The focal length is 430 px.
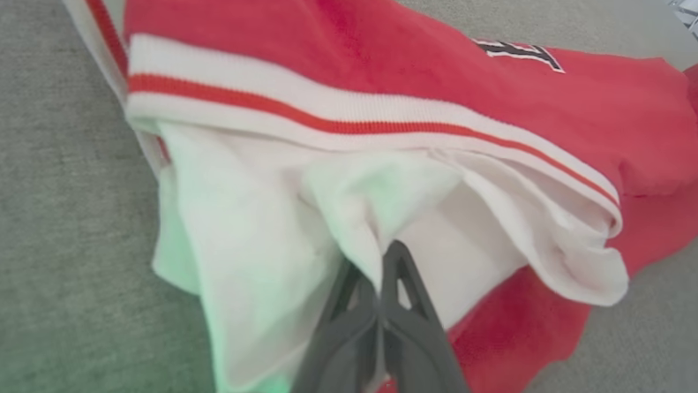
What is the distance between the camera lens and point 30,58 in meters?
0.129

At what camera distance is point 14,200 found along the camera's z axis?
0.366ft

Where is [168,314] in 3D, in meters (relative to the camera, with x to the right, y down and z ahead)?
(-0.045, 0.029, 0.113)

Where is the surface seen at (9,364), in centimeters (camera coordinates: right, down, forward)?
(-7.3, 3.6, 9.8)

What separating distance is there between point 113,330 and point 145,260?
1.8cm

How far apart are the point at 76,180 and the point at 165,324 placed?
0.147 ft

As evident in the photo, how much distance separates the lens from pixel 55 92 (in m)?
0.127

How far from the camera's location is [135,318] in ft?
0.361

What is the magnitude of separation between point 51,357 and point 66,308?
1.1 centimetres

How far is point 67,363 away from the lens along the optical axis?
0.333 ft

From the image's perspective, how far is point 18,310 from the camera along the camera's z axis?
0.336 feet

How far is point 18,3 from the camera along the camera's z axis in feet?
0.444

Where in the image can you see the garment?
[351,53]

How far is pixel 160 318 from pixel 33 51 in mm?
88

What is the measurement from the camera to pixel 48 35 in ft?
0.439
